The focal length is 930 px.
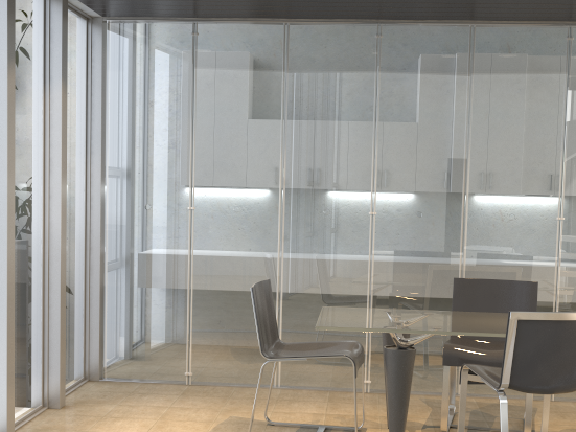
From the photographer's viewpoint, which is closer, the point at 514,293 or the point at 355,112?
the point at 514,293

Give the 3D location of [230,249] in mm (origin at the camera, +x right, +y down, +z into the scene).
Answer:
(-425, 249, 6849)

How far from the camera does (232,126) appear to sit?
269 inches

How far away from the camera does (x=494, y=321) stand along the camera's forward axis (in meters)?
5.41

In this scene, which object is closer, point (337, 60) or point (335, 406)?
point (335, 406)

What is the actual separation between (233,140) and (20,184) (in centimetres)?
177

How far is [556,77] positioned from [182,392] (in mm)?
3477

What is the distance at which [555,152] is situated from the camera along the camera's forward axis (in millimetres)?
6625

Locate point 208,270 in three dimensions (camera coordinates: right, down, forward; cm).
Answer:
(-59, 40, 685)

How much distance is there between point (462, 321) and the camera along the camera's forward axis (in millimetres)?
5374

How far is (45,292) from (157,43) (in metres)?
2.05

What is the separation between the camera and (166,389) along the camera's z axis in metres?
6.71

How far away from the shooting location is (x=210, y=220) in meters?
6.84

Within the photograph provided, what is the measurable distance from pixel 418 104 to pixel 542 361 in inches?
106

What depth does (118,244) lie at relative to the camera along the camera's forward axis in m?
6.94

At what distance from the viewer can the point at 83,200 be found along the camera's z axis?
270 inches

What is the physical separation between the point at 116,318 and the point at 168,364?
0.53 meters

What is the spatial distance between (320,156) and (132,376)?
217 cm

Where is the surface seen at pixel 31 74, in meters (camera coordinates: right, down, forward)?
(-1.58, -0.87, 5.76)

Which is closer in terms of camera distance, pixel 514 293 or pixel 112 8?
pixel 514 293

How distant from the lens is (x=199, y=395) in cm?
654
